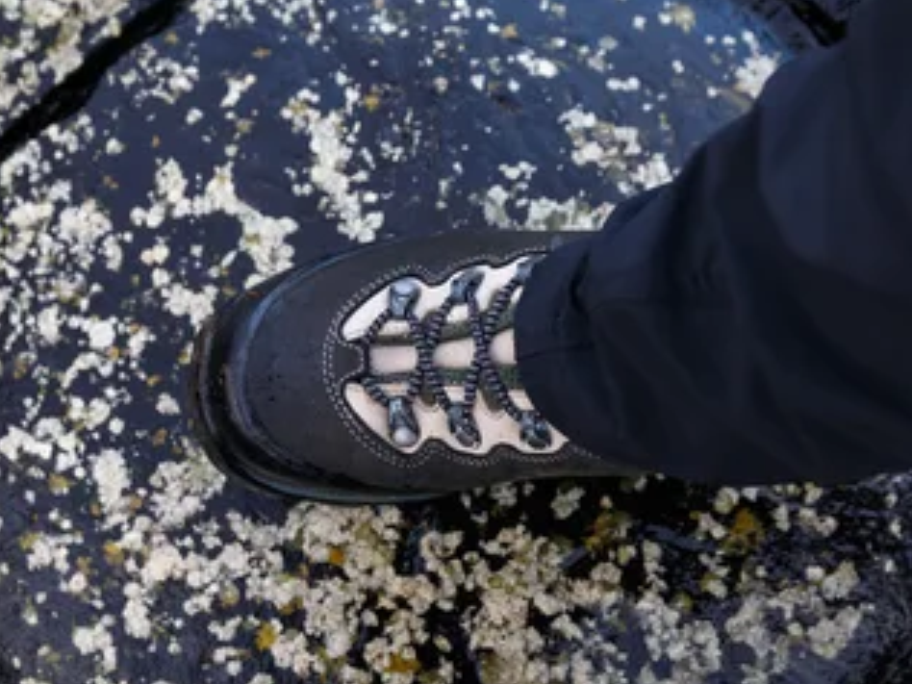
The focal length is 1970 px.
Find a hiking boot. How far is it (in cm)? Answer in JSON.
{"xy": [379, 376], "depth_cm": 83.7}
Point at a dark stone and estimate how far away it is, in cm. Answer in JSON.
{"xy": [373, 619], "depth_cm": 89.9}
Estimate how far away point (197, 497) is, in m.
0.901
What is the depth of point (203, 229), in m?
0.911
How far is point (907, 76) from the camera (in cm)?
55.8
